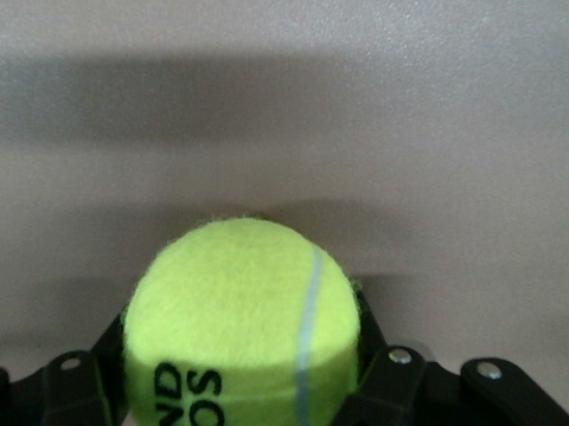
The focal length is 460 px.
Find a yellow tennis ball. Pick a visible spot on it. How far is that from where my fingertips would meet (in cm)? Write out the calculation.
Where the fingertips would meet: pixel (248, 313), depth ≈ 16.4 cm
Yellow tennis ball: pixel (243, 322), depth ≈ 10.8 cm
Forward = object depth − fingertip depth = 10.8 − 16.4 = -5.6 cm
Right of the fingertips ≈ 0.3 cm
Down from the fingertips ≈ -1.8 cm
Straight-line distance = √(forward² + right² + down²) = √((-5.6)² + 0.3² + (-1.8)²) = 5.9 cm
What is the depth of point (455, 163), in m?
0.151
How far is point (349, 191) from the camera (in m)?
0.153
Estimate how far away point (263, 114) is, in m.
0.149
